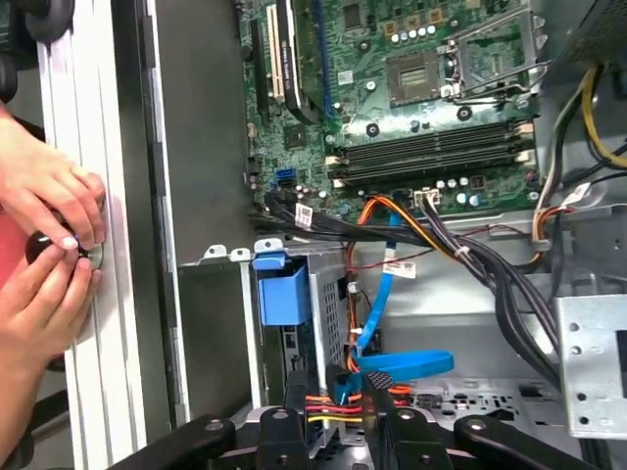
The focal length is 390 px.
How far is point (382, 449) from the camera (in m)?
0.114
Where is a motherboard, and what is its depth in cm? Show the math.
Pixel: (399, 98)
Endpoints: (246, 110), (538, 110)
Apparent size = 538 - 246 = 292 px
Real size: about 25.4 cm
Distance = focal length * real size / apparent size = 390 * 25.4 / 292 = 33.9 cm
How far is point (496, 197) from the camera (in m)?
0.307
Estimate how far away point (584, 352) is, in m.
0.165
